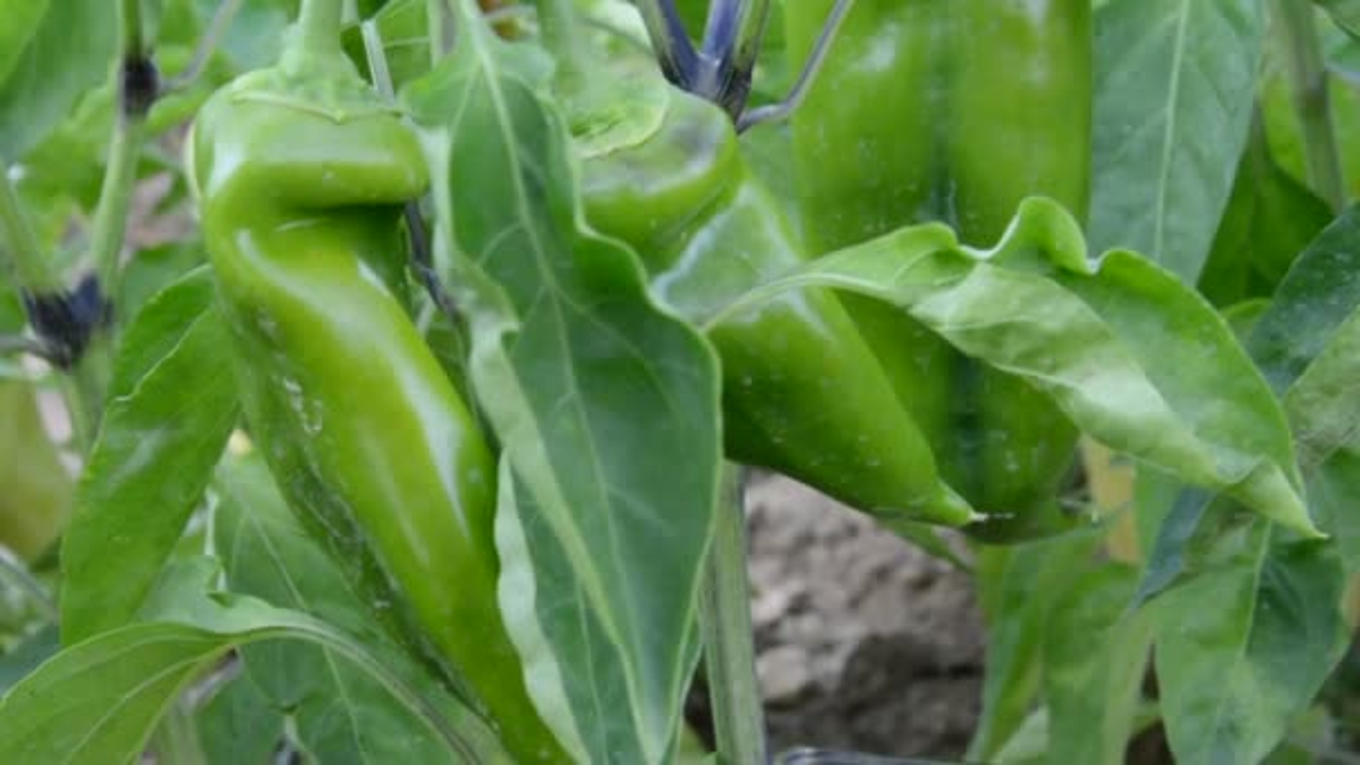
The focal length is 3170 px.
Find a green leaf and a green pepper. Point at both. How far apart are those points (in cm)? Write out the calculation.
Green leaf: at (1090, 345), depth ≈ 63.7 cm
Green pepper: at (779, 341), depth ≈ 69.3 cm
Difference across the image ≈ 6.1 cm
Depth difference = 69.3 − 63.7 = 5.6 cm
Total distance = √(difference across the image² + depth difference²) = √(6.1² + 5.6²) = 8.3 cm
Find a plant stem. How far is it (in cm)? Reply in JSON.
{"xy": [115, 200], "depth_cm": 83.8}
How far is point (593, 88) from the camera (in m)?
0.681
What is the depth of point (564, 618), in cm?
63.7
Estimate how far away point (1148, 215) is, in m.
0.818
